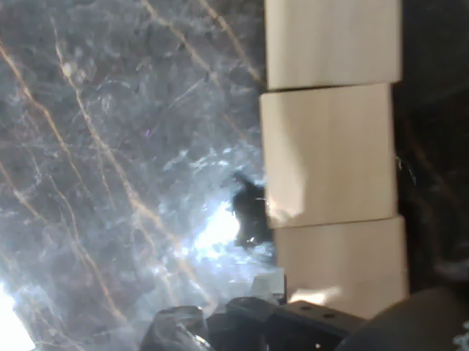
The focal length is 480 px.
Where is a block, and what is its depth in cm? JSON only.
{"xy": [332, 11], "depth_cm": 20.9}
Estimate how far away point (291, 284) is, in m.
0.22
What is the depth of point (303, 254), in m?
0.22
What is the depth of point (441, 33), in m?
0.27
